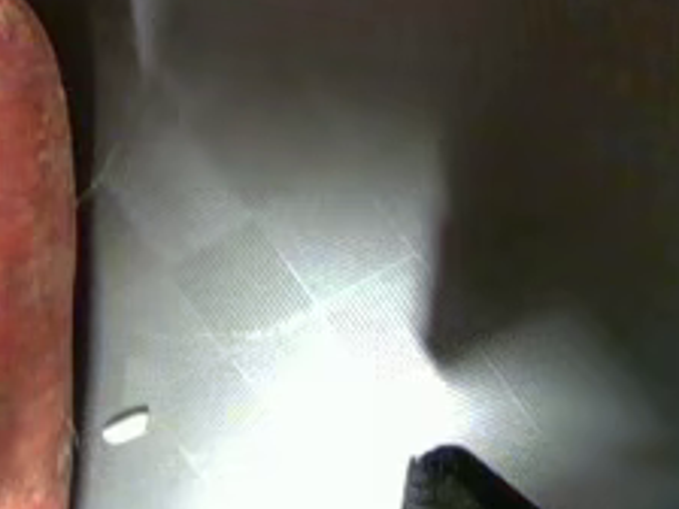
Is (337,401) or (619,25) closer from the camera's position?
(619,25)

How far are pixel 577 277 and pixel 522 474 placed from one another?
2.5cm

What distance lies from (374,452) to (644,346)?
31 mm

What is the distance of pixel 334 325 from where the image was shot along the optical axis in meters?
0.110

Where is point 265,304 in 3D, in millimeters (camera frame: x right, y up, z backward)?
(-9, -5, -110)

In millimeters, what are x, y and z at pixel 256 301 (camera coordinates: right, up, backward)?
(-10, -5, -110)

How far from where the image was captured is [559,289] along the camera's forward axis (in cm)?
10.6

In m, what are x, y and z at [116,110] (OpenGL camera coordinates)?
(-0.024, 0.015, -0.101)

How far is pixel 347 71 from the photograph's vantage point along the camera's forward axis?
9.8cm

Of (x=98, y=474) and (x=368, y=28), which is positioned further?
(x=98, y=474)

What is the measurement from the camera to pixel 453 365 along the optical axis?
111 mm

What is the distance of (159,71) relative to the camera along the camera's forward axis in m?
0.099

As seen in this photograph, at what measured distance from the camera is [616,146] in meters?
0.099

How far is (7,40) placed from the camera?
0.267 feet

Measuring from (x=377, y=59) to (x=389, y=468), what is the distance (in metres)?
0.048

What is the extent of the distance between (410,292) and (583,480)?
1.13 inches

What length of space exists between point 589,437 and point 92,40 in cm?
6.8

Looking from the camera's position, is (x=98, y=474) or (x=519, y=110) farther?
(x=98, y=474)

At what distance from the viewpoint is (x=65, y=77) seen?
100mm

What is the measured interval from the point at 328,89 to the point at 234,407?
0.040 meters

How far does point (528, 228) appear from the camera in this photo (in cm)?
10.3
